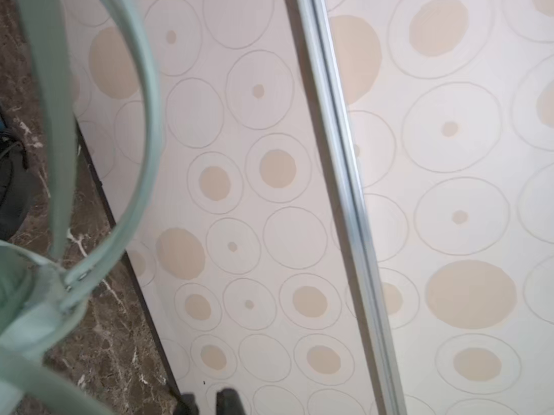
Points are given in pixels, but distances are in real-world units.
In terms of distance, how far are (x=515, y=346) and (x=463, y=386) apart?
9.7cm

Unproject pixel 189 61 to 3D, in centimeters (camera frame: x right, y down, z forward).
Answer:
(-13.6, -21.2, 51.3)

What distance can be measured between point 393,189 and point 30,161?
1.724 feet

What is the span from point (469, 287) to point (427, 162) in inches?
7.09

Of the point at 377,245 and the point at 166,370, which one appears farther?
the point at 166,370

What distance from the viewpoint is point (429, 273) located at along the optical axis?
21.41 inches

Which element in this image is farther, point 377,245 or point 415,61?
point 377,245

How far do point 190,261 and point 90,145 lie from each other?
0.916 feet

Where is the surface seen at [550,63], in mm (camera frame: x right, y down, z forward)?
(289, -147, 441)

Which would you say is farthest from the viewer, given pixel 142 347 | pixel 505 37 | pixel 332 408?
pixel 332 408

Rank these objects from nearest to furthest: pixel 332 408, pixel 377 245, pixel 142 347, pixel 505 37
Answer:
pixel 505 37 < pixel 377 245 < pixel 142 347 < pixel 332 408

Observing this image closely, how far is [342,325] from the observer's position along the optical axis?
1.981 ft

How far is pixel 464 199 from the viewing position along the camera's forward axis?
503mm

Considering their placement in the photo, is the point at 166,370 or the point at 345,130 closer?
the point at 345,130

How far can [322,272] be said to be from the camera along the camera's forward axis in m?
0.58

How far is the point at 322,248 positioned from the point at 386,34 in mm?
289

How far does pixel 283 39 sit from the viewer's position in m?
0.48

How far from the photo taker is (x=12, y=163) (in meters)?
0.34

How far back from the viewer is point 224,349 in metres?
0.68

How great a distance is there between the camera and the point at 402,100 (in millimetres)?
478

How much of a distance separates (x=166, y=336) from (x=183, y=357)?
56 mm

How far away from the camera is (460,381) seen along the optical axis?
0.59 meters

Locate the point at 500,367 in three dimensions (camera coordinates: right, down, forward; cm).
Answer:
(31.5, 21.8, 56.8)
